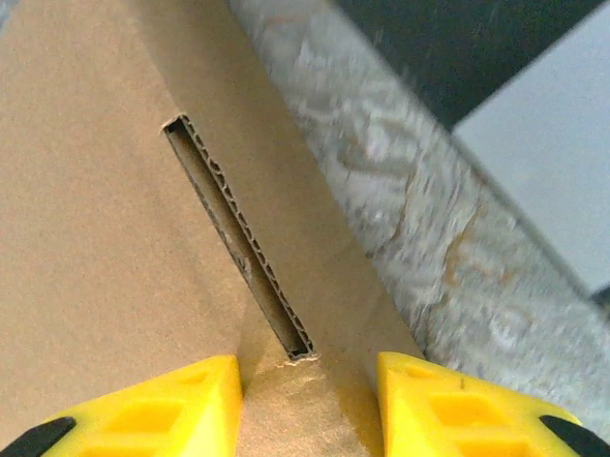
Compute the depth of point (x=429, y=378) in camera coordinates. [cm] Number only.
7.9
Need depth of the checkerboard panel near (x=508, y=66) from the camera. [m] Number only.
0.071
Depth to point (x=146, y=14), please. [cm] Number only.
8.8
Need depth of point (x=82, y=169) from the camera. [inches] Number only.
4.0
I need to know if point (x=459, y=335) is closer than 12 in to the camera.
Yes
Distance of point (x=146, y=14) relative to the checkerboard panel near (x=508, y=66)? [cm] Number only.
7.6
